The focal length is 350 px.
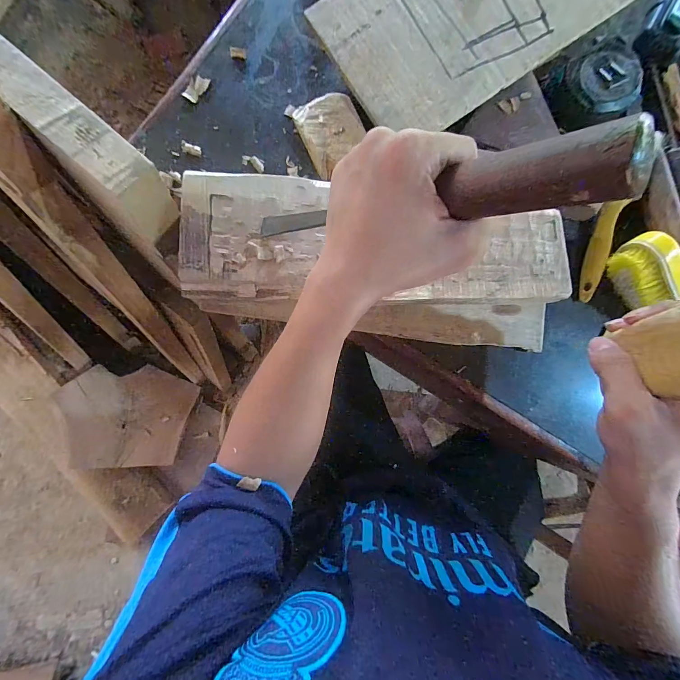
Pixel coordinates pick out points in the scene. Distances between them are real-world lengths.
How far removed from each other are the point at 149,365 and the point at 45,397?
11.48 inches

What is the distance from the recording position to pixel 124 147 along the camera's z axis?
0.260 metres

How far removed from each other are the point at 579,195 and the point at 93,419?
110.3 centimetres

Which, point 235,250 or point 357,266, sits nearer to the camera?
point 357,266

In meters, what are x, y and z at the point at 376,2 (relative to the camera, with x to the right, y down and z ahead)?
(0.037, -0.336, 0.349)

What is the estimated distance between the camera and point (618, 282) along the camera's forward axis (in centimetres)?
36.9

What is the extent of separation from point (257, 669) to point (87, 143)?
345 millimetres

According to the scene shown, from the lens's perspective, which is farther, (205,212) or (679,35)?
(679,35)

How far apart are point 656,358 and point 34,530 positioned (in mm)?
1382

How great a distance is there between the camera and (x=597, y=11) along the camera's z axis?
1.131 ft

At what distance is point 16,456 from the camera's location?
3.204 ft

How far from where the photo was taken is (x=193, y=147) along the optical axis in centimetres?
36.8

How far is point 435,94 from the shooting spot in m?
0.347

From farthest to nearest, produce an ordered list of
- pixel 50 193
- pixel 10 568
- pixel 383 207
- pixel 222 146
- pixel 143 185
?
pixel 10 568
pixel 222 146
pixel 50 193
pixel 143 185
pixel 383 207

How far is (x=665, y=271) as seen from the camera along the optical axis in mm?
320

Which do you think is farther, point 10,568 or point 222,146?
point 10,568

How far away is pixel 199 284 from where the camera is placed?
0.324 m

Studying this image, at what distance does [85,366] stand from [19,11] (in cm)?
115.9

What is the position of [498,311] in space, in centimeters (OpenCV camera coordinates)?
(16.3, -2.9, 35.9)

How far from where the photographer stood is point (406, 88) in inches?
13.65

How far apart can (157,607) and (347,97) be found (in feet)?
1.479

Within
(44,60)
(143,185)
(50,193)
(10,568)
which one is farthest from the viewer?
(44,60)

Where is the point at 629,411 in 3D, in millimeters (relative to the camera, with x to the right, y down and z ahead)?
(174, 43, 210)
